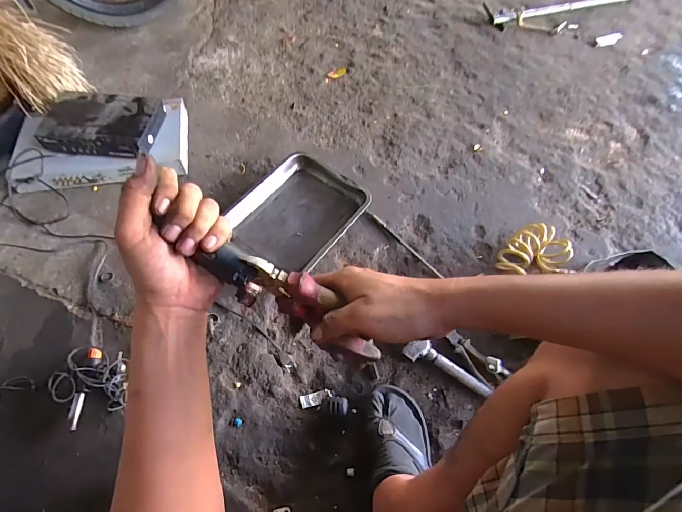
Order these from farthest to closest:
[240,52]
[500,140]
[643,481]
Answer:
[240,52] > [500,140] > [643,481]

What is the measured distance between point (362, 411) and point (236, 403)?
25.4cm

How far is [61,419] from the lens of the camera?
25.76 inches

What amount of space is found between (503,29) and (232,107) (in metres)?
1.01

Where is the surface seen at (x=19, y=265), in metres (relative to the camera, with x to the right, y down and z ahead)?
(-0.740, 0.024, 0.814)

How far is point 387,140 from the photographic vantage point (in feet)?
3.61

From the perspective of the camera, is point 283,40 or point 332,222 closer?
point 332,222

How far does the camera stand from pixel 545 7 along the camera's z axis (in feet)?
4.56

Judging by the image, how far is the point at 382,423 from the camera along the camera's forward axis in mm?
665

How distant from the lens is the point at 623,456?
0.902 feet

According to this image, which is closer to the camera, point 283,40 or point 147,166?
point 147,166

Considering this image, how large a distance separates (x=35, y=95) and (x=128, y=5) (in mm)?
572

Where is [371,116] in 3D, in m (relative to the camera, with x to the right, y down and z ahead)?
(0.092, -0.431, 1.145)

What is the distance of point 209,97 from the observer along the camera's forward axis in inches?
45.50

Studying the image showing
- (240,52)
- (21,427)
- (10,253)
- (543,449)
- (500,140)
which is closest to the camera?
(543,449)

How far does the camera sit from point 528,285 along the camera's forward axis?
28.5 centimetres

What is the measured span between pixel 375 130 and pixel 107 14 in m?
1.04

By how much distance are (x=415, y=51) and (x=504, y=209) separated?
68.4cm

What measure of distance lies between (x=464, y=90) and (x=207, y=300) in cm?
117.5

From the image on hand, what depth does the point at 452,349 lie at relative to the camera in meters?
0.79

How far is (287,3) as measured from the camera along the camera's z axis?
1.41m

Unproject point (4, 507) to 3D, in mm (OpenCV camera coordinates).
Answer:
(-595, 445, 615)

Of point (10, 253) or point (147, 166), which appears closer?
point (147, 166)
